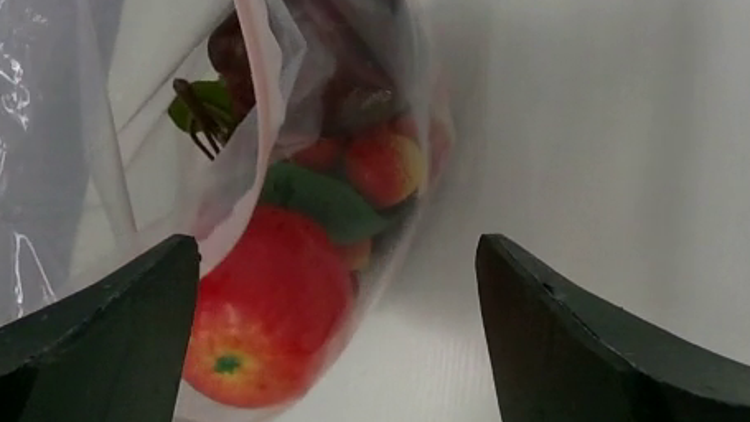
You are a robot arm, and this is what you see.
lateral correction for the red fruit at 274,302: Left
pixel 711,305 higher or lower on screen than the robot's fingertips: Lower
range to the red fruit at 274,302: 245 millimetres
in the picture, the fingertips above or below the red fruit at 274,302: Above
